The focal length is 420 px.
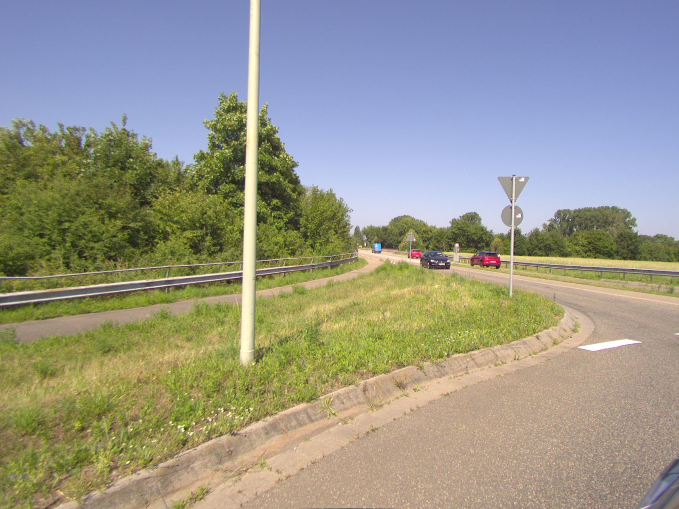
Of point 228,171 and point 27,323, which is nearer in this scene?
point 27,323

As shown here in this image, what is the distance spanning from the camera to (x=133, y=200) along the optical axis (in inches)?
787

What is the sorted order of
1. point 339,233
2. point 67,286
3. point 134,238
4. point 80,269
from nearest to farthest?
point 67,286, point 80,269, point 134,238, point 339,233

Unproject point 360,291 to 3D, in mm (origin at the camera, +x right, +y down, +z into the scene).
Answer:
(806, 1357, 16253)

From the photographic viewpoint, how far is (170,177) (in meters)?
22.5

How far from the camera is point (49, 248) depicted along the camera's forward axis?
1383cm

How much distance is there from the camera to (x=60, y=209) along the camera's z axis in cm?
1407

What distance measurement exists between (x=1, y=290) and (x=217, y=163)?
18.4 metres

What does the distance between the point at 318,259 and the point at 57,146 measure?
1462 cm

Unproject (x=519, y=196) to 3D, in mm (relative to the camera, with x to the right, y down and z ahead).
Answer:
(4923, -1529, 11383)

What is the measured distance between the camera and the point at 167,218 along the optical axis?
18637 mm

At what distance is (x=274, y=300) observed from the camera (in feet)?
41.9

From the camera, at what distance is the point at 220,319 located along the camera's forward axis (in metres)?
9.54

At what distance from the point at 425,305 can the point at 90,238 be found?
459 inches

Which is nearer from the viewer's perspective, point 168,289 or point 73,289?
point 73,289

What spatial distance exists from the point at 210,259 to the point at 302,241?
1124 centimetres

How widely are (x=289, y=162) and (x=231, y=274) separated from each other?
14.5m

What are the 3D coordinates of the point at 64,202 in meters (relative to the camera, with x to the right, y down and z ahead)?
(-9.09, -1.68, 14.18)

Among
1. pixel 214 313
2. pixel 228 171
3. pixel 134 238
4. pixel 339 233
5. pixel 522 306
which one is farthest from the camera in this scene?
pixel 339 233

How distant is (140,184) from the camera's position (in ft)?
65.5

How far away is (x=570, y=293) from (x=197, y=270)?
14307 mm

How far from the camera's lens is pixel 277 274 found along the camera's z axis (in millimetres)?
22294

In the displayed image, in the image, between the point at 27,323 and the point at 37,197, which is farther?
the point at 37,197
